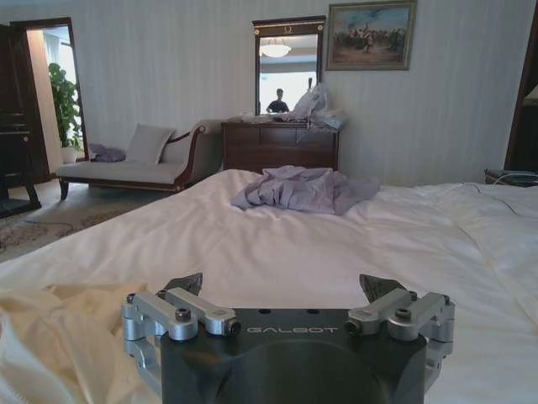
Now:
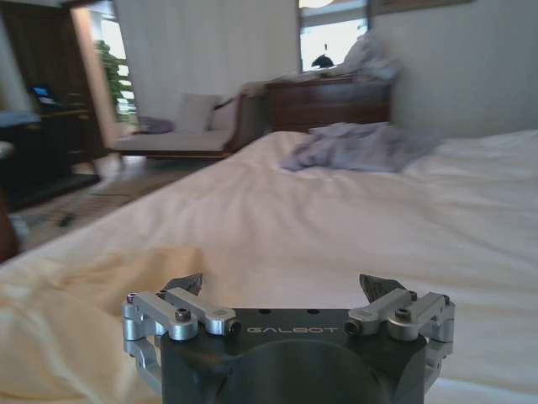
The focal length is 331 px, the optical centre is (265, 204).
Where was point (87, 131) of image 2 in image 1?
[27, 154]
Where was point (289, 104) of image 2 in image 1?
[243, 144]
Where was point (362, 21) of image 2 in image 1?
[314, 74]
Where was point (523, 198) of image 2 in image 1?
[445, 243]
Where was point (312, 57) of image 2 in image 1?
[267, 101]
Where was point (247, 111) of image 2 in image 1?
[202, 147]
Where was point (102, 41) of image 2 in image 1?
[56, 65]
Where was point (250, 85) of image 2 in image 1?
[206, 122]
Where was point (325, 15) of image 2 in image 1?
[282, 65]
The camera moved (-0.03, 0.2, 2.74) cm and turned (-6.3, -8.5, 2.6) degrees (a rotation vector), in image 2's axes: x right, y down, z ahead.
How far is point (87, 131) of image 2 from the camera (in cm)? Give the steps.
Match in image 1: (27, 154)
Lens distortion: small
Corrected for the turn = (27, 154) rotated by (6.3, 8.5, -2.6) degrees = (88, 131)
Parallax in x = 88 − 87 = 1 px, too small to triangulate
Depth ≈ 353.8 cm
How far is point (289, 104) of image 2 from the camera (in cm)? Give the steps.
Match in image 1: (243, 144)
Lens distortion: small
Corrected for the turn = (243, 144) rotated by (6.3, 8.5, -2.6) degrees = (289, 105)
Parallax in y = 105 − 104 = 1 px, too small to triangulate
Depth ≈ 314.9 cm
